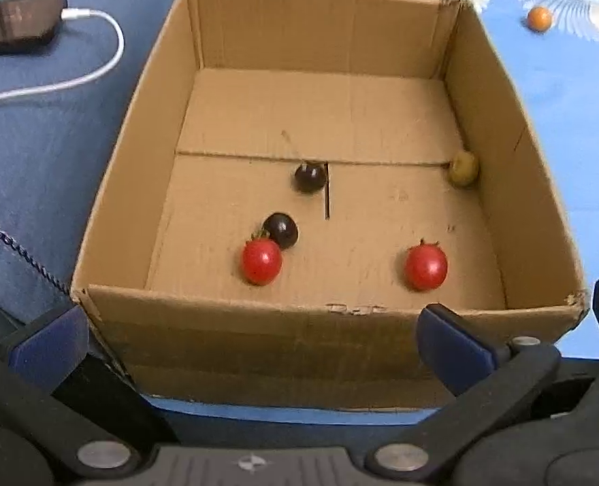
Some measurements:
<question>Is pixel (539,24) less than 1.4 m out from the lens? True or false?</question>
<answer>true</answer>
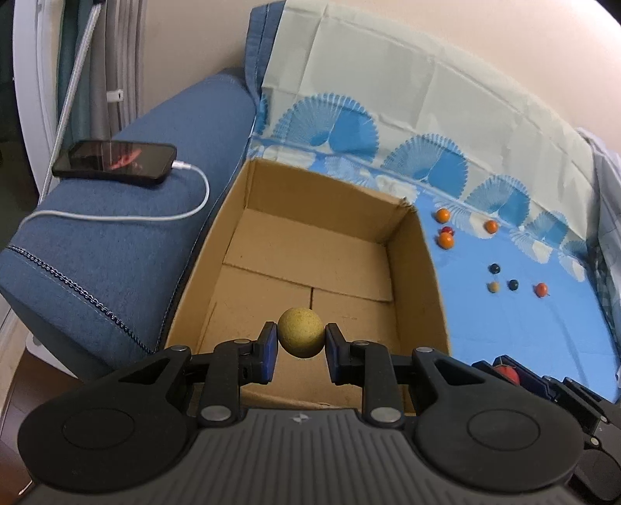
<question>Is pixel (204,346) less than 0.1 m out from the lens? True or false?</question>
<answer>false</answer>
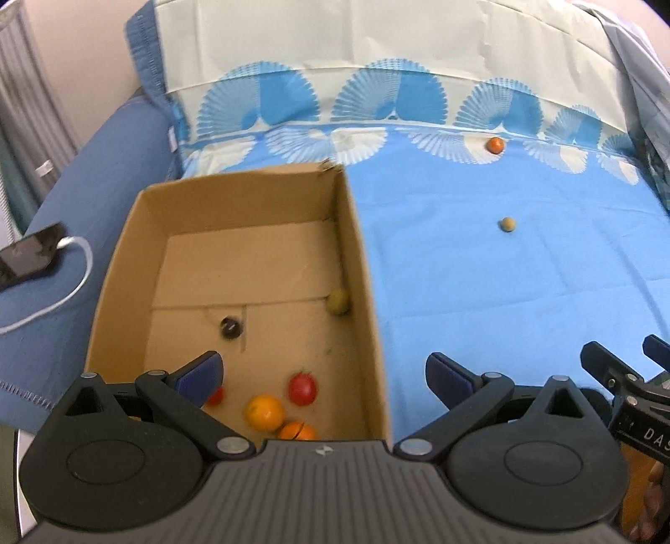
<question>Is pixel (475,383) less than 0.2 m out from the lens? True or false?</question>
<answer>true</answer>
